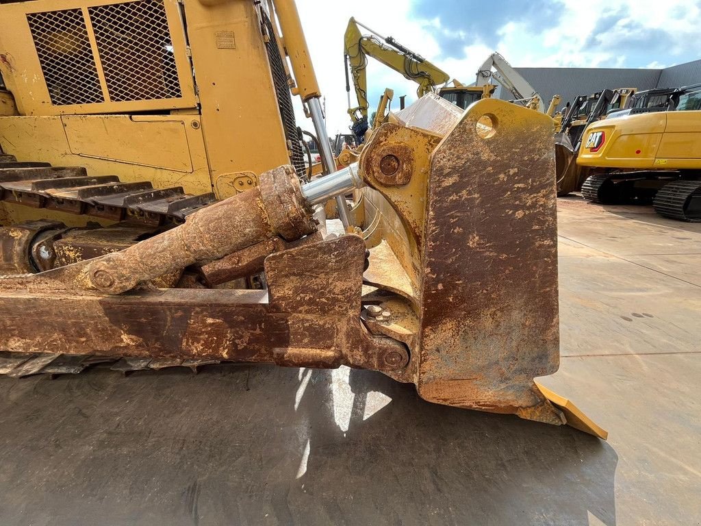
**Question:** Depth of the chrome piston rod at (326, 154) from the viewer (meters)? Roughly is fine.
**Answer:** 2.55m

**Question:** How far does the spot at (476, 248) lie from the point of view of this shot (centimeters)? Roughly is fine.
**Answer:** 146cm

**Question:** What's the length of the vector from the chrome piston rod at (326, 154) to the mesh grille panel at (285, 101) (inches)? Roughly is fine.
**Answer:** 18in

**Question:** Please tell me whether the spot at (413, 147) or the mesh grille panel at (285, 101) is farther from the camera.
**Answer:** the mesh grille panel at (285, 101)

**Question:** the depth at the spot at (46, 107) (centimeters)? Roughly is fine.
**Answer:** 212cm

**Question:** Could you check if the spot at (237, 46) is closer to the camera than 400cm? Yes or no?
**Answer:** yes

